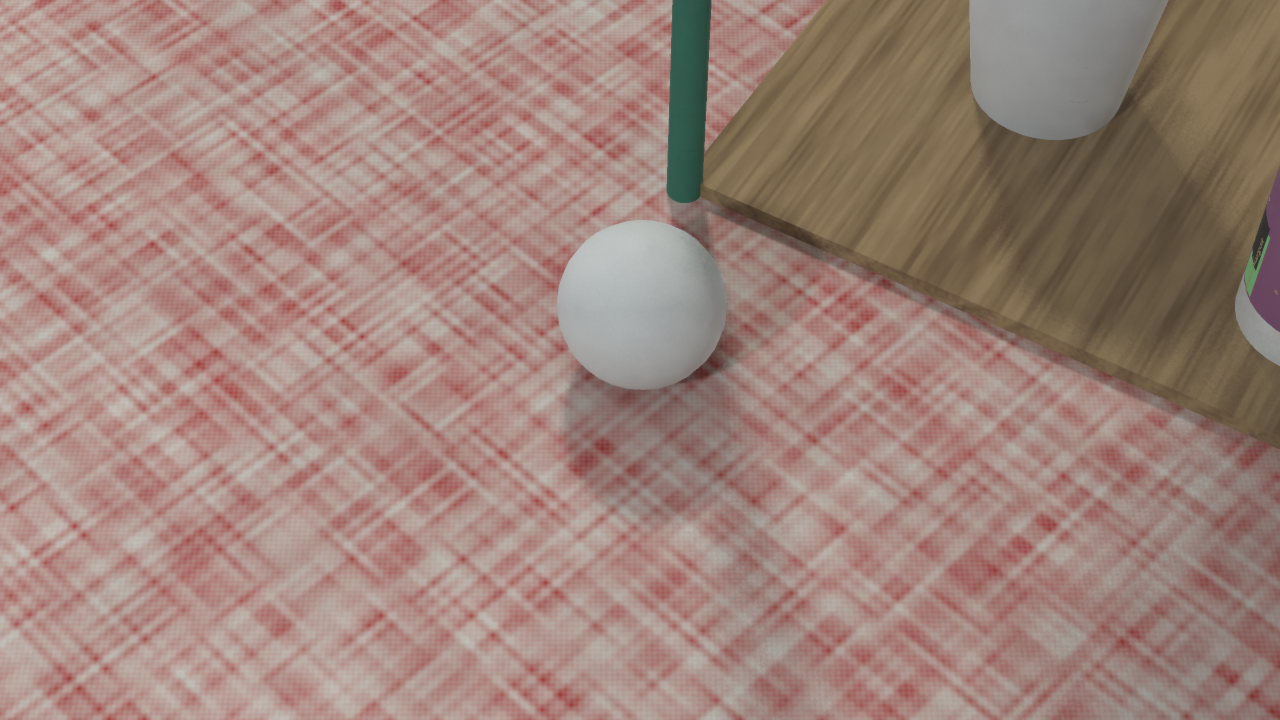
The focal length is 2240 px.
Which one is less deep in the scene, the spot at (1256, 121) or the ball seen at (641, 304)? the ball seen at (641, 304)
What's the straight distance from the ball seen at (641, 304) over to the spot at (1134, 61)? around 0.217 m
The spot at (691, 268) to the spot at (719, 303), how far? around 0.017 m
Camera-to-spot at (1134, 61) range? around 0.807 m
Not the pixel distance, the real one: how far is the spot at (1256, 121) from the spot at (1266, 210)? around 0.105 m
What's the distance to the spot at (9, 366) from the camera position? around 0.766 m
Find the depth of the spot at (1240, 163). around 0.825 m
